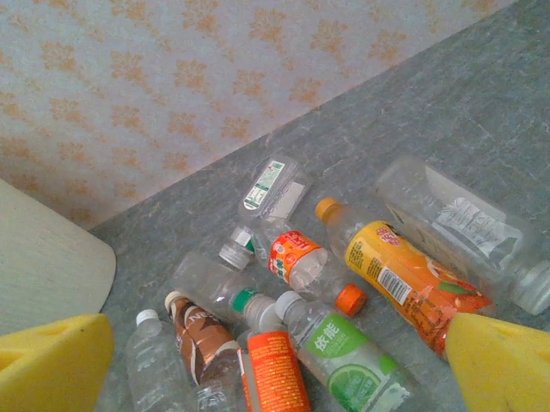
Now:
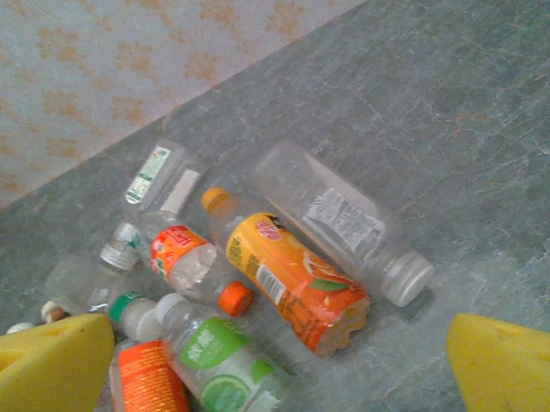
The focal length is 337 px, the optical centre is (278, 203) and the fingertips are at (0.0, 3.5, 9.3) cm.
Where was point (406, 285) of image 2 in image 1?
[541, 294]
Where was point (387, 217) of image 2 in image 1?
[522, 225]
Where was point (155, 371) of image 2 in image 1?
[281, 357]
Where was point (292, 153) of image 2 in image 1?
[415, 166]
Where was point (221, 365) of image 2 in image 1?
[348, 355]
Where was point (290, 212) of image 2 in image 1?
[418, 219]
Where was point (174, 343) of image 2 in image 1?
[299, 334]
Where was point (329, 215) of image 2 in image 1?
[460, 222]
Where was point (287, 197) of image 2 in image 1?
[414, 206]
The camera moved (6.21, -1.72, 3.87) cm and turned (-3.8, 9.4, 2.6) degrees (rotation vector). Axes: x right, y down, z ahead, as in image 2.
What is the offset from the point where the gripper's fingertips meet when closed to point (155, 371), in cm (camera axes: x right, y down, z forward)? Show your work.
Same point in image 1: (281, 357)
Lens distortion: small
Corrected for the turn = (281, 357) rotated by (3.8, -9.4, -2.6) degrees = (232, 333)
Parallax in x = 232 − 155 = 77 px
Pixels from centre = 232 − 278 = -46 px
Depth = (focal length × move right − pixels from centre × move ahead) / parallax = (337 × 6.21 − (-46) × 3.87) / 77 = (2092.77 − (-178.02)) / 77 = 2270.79 / 77 = 29.5 cm
Right of the camera ≈ -10.8 cm
Down from the camera ≈ 14.9 cm
From the fingertips = (right, down, depth) − fingertips = (-10.8, 14.9, 29.5) − (0.0, 3.5, 9.3) = (-10.8, 11.4, 20.2) cm
Between the fingers? no
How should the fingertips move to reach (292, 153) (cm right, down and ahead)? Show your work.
Same point in image 1: (415, 166)
Lens distortion: small
Corrected for the turn = (415, 166) rotated by (3.8, -9.4, -2.6) degrees = (353, 141)
Parallax in x = 353 − 292 = 61 px
Pixels from centre = 353 − 278 = 75 px
Depth = (focal length × move right − pixels from centre × move ahead) / parallax = (337 × 6.21 − 75 × 3.87) / 61 = (2092.77 − 290.25) / 61 = 1802.52 / 61 = 29.5 cm
Right of the camera = (x − centre x) × depth / focal length = (292 − 278) × 29.5 / 337 = 1.2 cm
Down from the camera = (y − centre y) × depth / focal length = (153 − 203) × 29.5 / 337 = -4.4 cm
From the fingertips = (right, down, depth) − fingertips = (1.2, -4.4, 29.5) − (0.0, 3.5, 9.3) = (1.2, -7.9, 20.2) cm
Between the fingers? no
